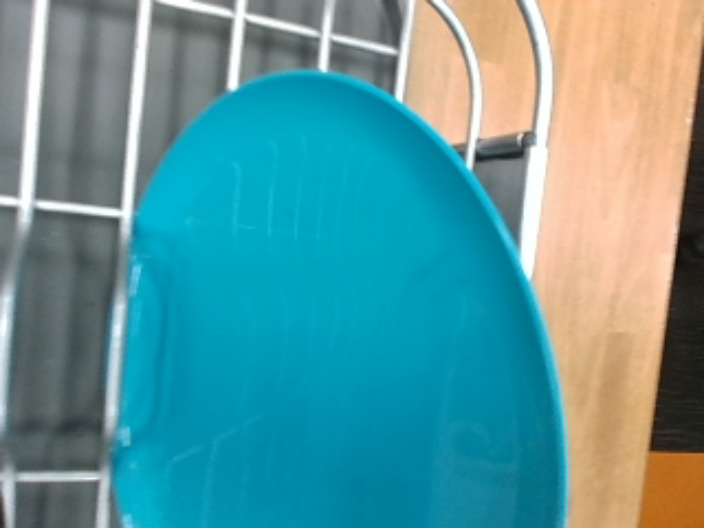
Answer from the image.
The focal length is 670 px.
Q: Judge whether the surface at (511,225) lies more than 10 inches away from the camera. (Y/N)
A: N
Q: Looking at this photo, what's the depth of the surface at (313,482)?
A: 7.1 inches
Q: I want to know how far the surface at (551,280) is from the camera.
A: 13.6 inches
Q: I want the one farther from the camera, the surface at (278,155) or the surface at (386,172).
A: the surface at (278,155)
Q: Please give distance of the surface at (278,155) from the surface at (201,379).
A: 3.1 inches
Q: I'd like the distance from the camera to the surface at (201,379).
A: 8.4 inches
